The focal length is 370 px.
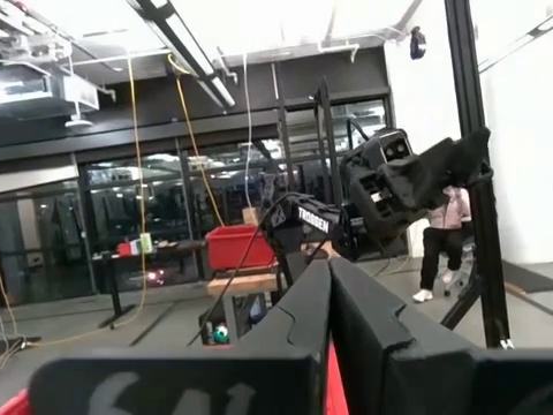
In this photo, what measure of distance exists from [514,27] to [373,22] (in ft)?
5.120

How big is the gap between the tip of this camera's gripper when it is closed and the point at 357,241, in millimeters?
444

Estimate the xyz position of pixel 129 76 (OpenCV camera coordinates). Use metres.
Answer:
(-1.876, -1.675, 4.886)

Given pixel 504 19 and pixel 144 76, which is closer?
pixel 504 19

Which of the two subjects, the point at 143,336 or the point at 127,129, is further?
the point at 127,129

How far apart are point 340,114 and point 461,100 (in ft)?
14.739

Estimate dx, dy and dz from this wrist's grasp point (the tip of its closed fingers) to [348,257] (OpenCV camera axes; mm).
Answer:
(92, 55, 446)

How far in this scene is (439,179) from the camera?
1.320 feet

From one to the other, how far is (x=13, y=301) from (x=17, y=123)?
2341 mm

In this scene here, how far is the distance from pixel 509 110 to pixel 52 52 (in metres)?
5.050

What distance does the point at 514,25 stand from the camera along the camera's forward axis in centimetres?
382.5

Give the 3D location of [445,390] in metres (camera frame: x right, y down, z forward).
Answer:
(0.019, 0.020, 0.039)

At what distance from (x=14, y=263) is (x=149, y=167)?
2.201 meters

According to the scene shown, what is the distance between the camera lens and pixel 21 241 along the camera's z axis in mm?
5096

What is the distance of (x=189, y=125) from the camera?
498.8 cm

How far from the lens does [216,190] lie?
196.20 inches

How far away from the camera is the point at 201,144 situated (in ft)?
16.424

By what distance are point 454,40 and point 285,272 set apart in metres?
0.560

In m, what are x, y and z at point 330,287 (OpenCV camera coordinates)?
(0.012, 0.018, 0.085)

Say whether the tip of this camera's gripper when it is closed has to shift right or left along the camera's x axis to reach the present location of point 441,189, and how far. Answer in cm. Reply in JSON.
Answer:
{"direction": "right", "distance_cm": 17.9}

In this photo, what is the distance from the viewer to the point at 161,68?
4868mm

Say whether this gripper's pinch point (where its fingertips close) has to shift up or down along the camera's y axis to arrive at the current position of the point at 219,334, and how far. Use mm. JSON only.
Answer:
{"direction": "down", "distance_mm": 852}

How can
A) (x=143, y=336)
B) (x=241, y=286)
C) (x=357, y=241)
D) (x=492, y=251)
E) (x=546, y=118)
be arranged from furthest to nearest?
(x=546, y=118) → (x=143, y=336) → (x=241, y=286) → (x=492, y=251) → (x=357, y=241)

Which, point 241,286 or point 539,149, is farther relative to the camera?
point 539,149

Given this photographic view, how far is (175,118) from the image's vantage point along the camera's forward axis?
5.010 m

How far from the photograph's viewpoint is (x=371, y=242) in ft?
1.720

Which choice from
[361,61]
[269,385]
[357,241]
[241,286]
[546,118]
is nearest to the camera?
[269,385]
